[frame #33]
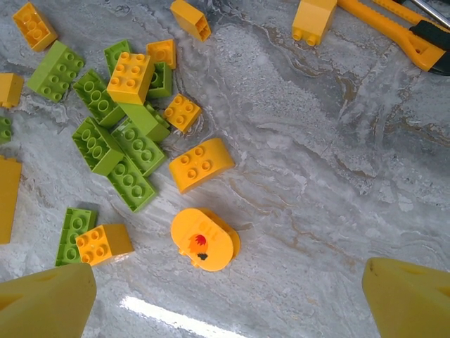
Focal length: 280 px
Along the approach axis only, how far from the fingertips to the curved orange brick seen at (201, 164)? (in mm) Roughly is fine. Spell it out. One hundred seventy millimetres.
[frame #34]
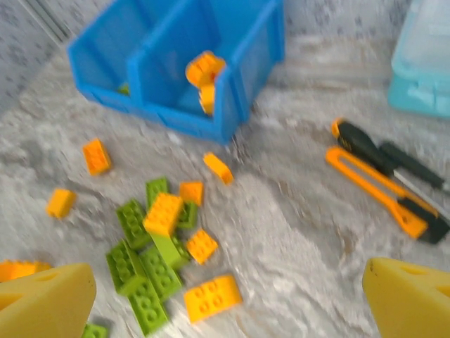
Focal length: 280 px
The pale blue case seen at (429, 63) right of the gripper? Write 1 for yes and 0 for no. 1
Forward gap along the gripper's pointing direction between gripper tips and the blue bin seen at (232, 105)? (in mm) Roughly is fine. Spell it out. Three hundred one millimetres.
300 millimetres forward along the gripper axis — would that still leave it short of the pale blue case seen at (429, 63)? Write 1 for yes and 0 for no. 0
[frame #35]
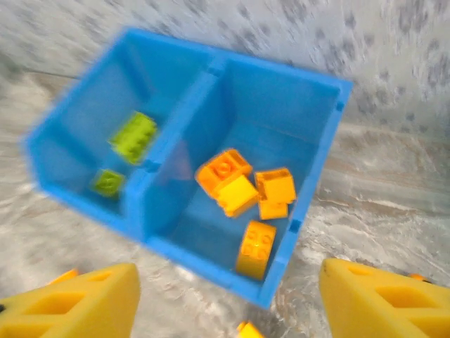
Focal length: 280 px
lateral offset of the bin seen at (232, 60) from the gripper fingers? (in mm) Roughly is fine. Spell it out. Eight millimetres to the right.
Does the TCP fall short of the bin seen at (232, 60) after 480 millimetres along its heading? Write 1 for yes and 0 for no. 0
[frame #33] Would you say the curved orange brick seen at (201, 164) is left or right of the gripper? Left.
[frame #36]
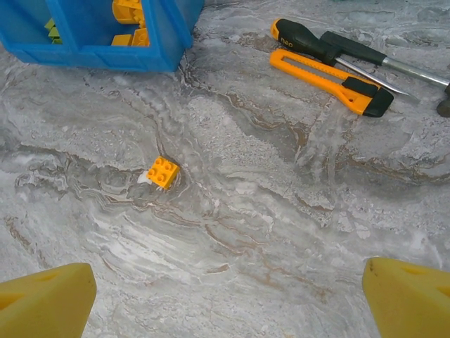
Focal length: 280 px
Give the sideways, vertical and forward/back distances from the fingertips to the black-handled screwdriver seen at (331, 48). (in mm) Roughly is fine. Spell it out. One hundred twenty-three millimetres to the right; sixty-four millimetres up; two hundred eighty-one millimetres forward.
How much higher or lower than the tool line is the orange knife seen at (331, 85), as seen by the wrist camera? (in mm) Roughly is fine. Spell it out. Twenty-six millimetres up.
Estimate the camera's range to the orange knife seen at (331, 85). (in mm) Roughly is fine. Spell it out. Three hundred twelve millimetres.
